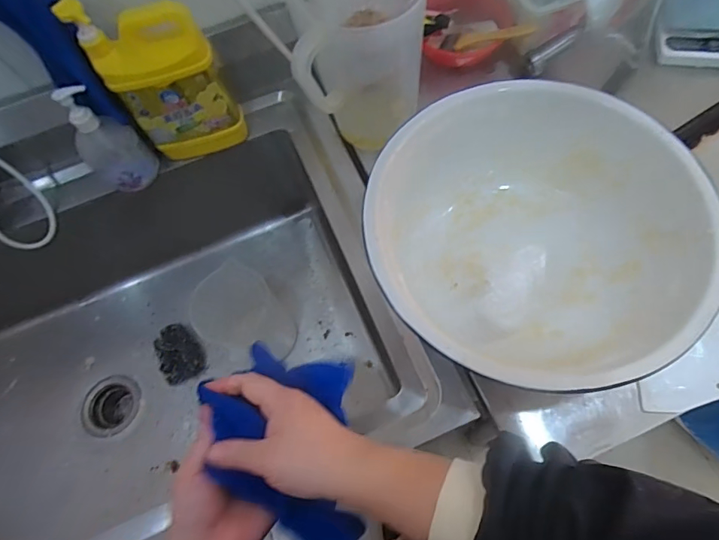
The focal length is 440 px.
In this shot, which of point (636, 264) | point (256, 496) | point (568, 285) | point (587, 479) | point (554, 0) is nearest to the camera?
point (587, 479)

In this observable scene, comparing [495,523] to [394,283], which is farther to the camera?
[394,283]

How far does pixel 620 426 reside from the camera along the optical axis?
521 mm

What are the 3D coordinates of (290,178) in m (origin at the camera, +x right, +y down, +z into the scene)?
(-0.150, -0.203, 1.015)

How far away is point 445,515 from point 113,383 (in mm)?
844

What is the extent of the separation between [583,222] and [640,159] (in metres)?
0.106

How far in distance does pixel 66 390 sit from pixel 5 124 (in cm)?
51.6

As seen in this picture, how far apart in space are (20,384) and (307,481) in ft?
2.933

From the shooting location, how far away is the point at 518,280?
53.2 cm

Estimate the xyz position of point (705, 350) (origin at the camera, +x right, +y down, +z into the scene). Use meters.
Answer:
(0.449, 0.105, 0.529)

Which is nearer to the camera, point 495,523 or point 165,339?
point 495,523

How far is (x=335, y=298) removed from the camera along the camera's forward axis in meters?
0.918

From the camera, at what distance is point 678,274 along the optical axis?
0.483m

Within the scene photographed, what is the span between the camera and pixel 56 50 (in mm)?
609

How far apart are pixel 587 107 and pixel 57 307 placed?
108.1 cm

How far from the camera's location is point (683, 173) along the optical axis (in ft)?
1.618

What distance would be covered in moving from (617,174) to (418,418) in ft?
1.362

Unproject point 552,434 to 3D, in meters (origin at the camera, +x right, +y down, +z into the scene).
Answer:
(0.245, 0.209, 0.527)

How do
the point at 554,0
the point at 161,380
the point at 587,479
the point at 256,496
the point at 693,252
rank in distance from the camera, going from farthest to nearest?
the point at 161,380 > the point at 554,0 > the point at 693,252 > the point at 256,496 > the point at 587,479

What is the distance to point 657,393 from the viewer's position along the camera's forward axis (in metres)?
0.521

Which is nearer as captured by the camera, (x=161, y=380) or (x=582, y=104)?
(x=582, y=104)

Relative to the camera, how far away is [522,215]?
0.645m

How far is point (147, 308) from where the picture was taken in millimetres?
983
